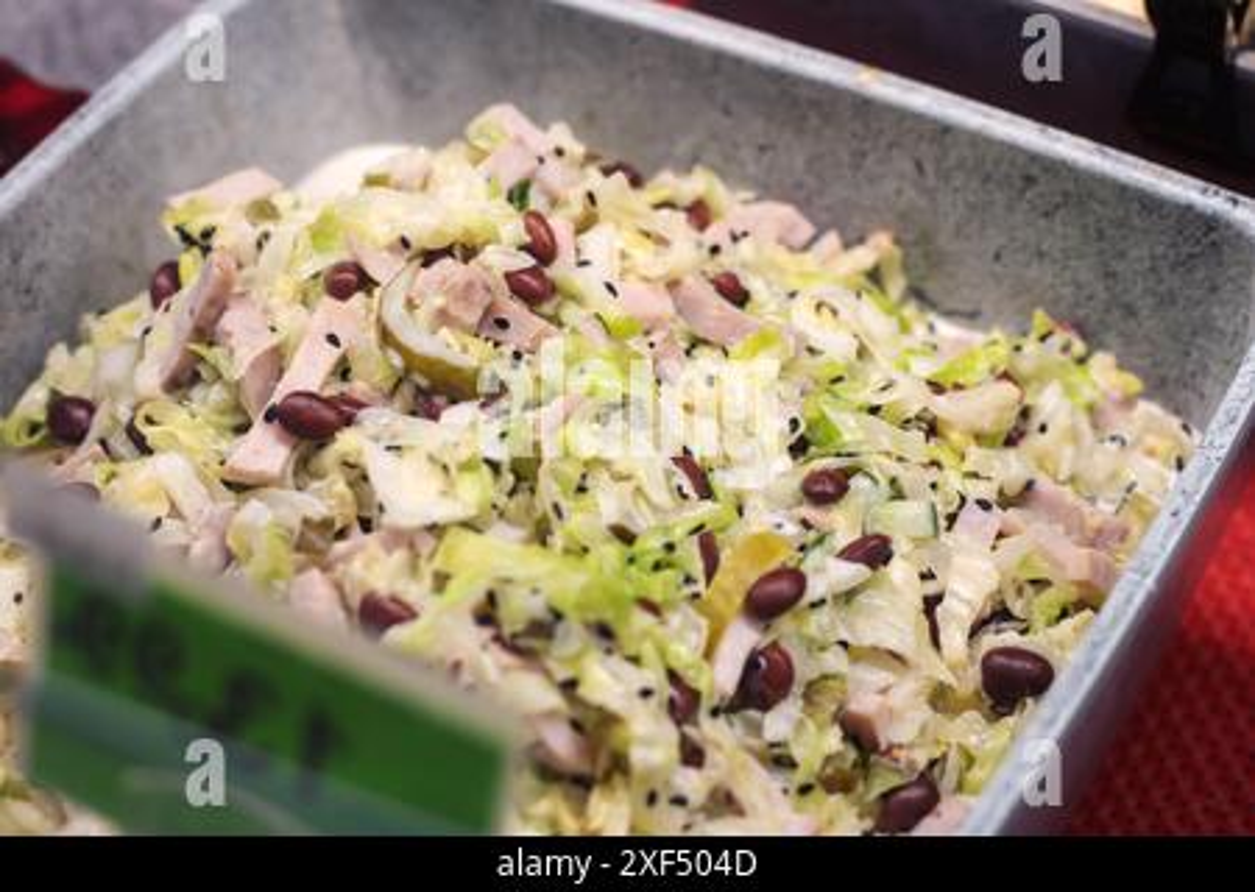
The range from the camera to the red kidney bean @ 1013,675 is 0.491 m.
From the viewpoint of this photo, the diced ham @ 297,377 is 0.515 m away.
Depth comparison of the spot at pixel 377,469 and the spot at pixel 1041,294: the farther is the spot at pixel 1041,294.
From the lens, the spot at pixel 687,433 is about 0.511 m away.
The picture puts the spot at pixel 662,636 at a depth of 0.461 m.
